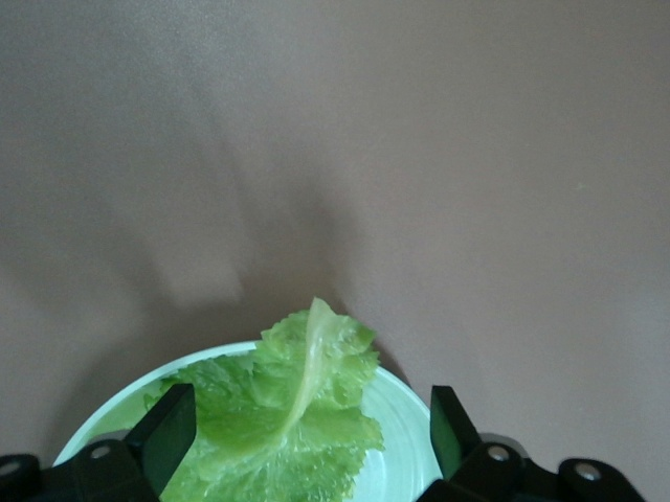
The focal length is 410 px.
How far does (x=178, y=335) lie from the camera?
0.639 ft

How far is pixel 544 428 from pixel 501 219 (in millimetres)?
139

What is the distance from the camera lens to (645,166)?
23.7 centimetres

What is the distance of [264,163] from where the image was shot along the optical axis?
0.624 feet

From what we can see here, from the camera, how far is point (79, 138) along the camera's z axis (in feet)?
0.56

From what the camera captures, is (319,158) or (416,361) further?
(416,361)

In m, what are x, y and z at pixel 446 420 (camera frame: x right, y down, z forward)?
(0.034, 0.052, 0.127)

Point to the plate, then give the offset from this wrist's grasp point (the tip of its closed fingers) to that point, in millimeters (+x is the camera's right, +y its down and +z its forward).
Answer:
(410, 419), offset (48, 23, 44)

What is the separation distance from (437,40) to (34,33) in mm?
175

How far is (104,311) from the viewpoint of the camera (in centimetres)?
18.6

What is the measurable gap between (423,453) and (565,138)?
0.617ft

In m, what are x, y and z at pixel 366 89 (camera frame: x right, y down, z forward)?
(0.014, -0.080, 0.194)

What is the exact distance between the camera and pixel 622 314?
0.825 feet

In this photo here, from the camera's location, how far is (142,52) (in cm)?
17.1

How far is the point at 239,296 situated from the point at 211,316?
0.053ft

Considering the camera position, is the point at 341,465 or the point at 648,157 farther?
the point at 648,157

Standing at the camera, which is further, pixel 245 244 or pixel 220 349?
pixel 245 244

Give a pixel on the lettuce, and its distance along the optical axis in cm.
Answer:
[284, 419], 18.2 cm

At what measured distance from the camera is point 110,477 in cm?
9.8
